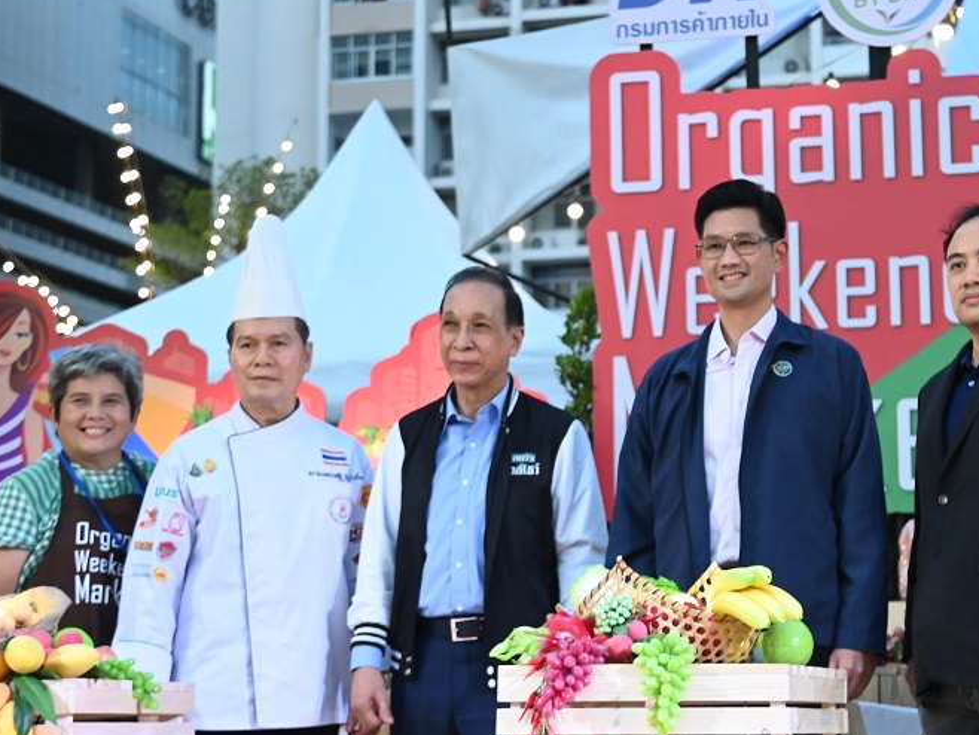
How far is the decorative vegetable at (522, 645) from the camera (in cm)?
410.9
